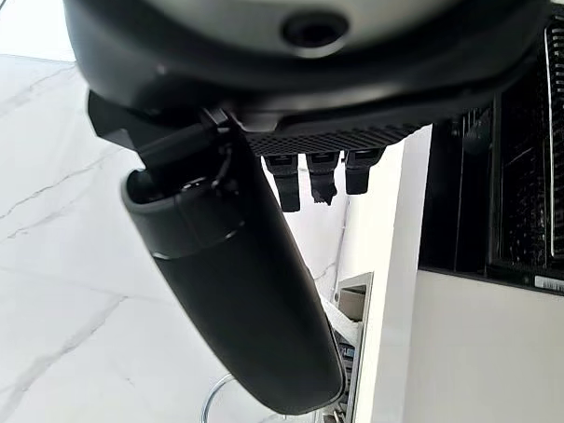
1. Is the spot at pixel (466,110) more in the foreground than the spot at pixel (541,398)? Answer yes or no.
yes
2. Report the depth value at the spot at pixel (148,390). I need it in millimeters. Number only.
817
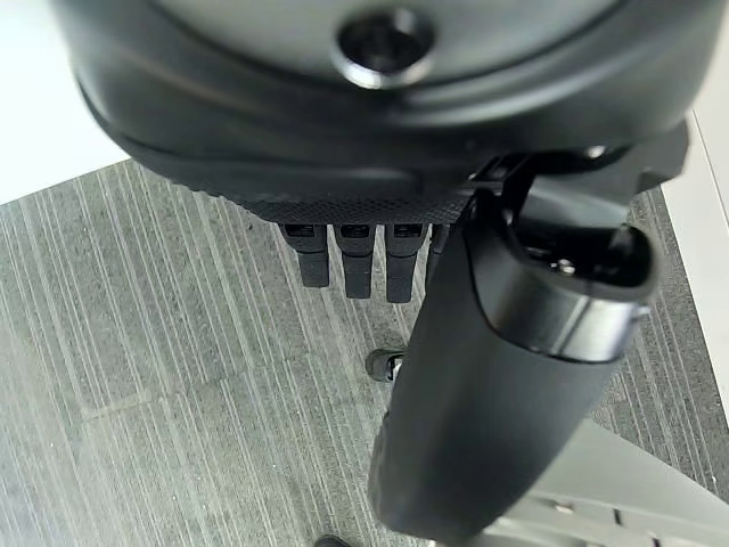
3. Is the spot at pixel (624,463) more in the foreground than the spot at pixel (684,396)? Answer yes or no.
yes
4. Report the depth value at the spot at pixel (157,163). I need it in millimeters. Number only.
61
